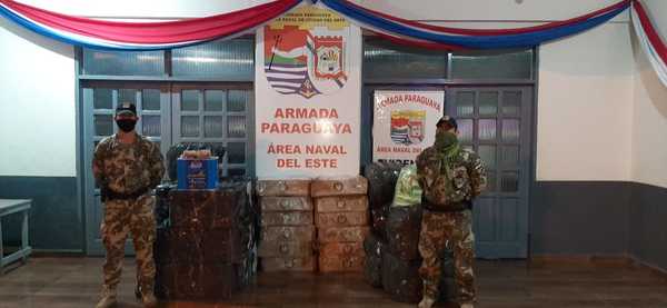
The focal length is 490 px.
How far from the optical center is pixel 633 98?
542 cm

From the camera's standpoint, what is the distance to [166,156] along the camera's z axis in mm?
5125

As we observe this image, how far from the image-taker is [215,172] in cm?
426

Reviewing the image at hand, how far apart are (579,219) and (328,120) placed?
306 centimetres

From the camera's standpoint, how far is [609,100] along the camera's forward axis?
5441 millimetres

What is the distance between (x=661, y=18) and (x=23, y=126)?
6.84 meters

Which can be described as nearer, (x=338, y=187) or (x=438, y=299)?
(x=438, y=299)

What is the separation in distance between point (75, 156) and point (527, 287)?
497cm

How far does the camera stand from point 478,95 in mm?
5547

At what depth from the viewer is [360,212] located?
5.05 metres

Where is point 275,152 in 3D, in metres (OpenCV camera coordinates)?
(-0.64, -0.01, 5.34)

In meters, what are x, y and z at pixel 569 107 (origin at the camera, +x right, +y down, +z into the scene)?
(2.63, -0.52, 5.45)

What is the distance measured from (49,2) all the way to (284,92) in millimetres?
2707

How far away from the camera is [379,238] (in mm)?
4652

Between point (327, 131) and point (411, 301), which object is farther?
point (327, 131)

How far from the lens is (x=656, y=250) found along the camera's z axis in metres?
5.08

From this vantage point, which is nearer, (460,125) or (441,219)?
(441,219)

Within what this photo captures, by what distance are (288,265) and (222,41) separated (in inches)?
101

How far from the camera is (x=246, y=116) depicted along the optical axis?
5.53 meters

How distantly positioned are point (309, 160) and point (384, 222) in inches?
45.7

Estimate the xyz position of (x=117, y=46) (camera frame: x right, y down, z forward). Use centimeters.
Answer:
(-227, -113, 512)
